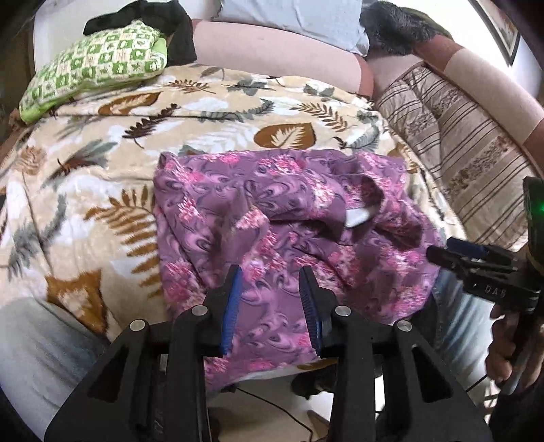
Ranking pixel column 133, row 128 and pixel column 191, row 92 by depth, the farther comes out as pixel column 191, row 92.
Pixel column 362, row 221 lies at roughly twenty-six centimetres from the camera.
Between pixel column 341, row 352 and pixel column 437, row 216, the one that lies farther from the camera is pixel column 437, row 216.
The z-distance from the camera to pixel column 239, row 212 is twenty-one centimetres.
